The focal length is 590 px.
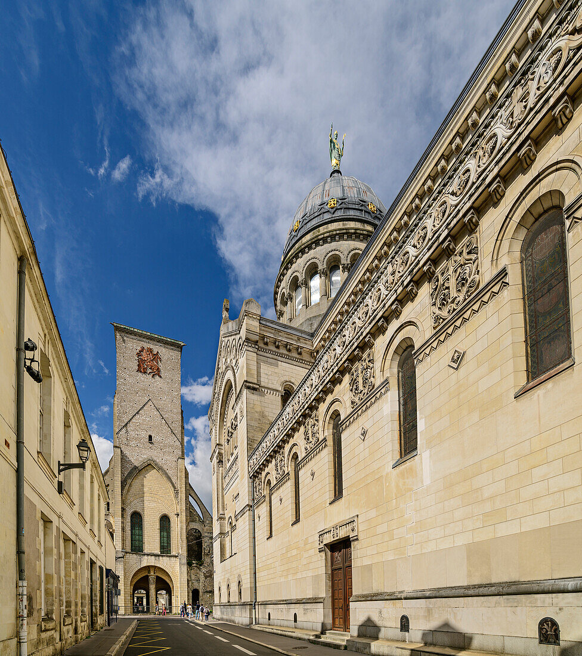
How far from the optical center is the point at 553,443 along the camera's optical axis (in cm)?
730

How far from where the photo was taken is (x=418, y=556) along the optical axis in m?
10.7

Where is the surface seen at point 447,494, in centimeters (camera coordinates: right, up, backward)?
(260, -276, -983)

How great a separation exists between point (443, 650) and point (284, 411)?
1369 cm

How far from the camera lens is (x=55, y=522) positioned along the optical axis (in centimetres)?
1301

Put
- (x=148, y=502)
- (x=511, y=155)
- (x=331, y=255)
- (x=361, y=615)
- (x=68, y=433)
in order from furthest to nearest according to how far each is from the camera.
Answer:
(x=148, y=502) > (x=331, y=255) > (x=68, y=433) > (x=361, y=615) > (x=511, y=155)

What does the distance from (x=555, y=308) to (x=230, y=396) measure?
29650 millimetres

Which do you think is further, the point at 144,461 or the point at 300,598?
the point at 144,461

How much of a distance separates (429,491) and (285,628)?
12151mm

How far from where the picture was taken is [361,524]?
1376cm

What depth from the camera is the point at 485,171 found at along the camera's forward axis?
9328 mm

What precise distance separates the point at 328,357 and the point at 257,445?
11935 millimetres

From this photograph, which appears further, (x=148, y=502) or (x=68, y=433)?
(x=148, y=502)

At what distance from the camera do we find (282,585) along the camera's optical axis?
2186 cm

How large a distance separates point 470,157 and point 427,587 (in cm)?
738

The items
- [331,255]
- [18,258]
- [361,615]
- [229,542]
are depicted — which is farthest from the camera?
[331,255]

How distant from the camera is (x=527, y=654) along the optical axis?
7.29 metres

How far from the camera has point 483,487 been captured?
28.7ft

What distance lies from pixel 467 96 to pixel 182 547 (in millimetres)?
52481

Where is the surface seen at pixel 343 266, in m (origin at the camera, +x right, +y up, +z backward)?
(3.70, 4.28, -41.47)

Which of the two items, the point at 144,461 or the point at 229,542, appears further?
the point at 144,461

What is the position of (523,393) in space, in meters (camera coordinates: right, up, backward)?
(3.15, -0.89, -8.00)

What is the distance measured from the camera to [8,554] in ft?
28.6
